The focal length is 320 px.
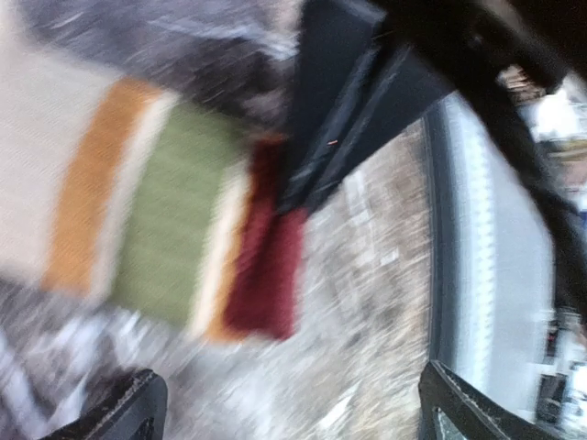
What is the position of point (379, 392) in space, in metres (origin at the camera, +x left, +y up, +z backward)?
(-0.054, -0.100, -0.160)

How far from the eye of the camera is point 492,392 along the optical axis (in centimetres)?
26.4

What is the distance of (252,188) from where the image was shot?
123 mm

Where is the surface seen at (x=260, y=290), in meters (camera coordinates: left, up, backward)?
(0.009, -0.025, -0.112)

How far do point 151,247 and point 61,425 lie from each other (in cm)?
7.5

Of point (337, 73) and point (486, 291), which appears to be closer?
point (337, 73)

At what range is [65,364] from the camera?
0.261 feet

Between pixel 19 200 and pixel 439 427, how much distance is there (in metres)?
0.151

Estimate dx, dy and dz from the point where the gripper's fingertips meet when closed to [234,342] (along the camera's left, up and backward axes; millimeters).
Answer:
(22, 7, -23)

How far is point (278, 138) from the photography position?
13.3 cm

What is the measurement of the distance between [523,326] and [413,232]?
323 mm

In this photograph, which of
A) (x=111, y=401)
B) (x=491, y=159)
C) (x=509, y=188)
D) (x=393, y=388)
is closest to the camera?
(x=111, y=401)

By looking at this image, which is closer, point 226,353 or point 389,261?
point 226,353

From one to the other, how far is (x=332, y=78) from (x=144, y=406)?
11.0 centimetres

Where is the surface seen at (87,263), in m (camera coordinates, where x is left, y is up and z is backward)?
(0.065, -0.014, -0.088)

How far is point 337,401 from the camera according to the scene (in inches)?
5.58

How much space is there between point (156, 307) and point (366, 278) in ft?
0.340

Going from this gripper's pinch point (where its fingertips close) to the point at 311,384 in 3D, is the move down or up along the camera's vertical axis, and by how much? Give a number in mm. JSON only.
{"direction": "down", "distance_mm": 22}

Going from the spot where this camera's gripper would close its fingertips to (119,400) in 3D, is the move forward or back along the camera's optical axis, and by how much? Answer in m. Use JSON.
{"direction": "back", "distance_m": 0.025}

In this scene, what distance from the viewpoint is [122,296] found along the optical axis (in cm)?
9.4

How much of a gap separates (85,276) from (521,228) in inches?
17.50

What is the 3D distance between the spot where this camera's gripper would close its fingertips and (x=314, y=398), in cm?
5.2

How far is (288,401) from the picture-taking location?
4.96 inches

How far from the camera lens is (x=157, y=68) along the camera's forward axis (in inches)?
4.13

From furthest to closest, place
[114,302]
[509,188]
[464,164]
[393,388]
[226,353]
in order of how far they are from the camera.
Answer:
[509,188], [464,164], [393,388], [226,353], [114,302]

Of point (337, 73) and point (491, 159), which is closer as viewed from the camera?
point (337, 73)

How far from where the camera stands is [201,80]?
0.115m
